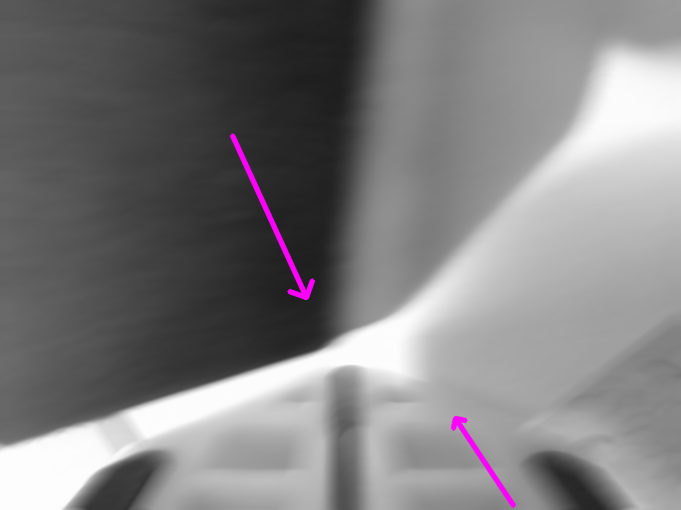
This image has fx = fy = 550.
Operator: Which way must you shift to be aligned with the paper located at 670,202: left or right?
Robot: right
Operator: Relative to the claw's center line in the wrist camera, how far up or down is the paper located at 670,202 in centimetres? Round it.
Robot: 4 up
